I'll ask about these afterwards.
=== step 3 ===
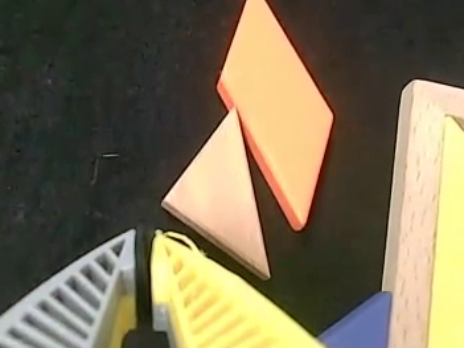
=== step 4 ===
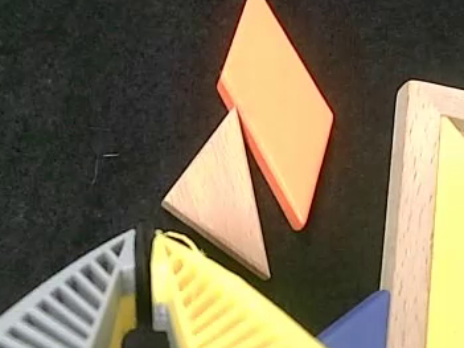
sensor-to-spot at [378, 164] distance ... 182 mm.
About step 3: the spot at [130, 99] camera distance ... 174 mm.
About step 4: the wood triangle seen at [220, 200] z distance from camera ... 162 mm.
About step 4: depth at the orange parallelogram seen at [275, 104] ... 174 mm.
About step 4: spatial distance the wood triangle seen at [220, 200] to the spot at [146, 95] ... 39 mm.
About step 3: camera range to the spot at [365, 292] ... 170 mm.
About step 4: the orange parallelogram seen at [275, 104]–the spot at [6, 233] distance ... 83 mm.
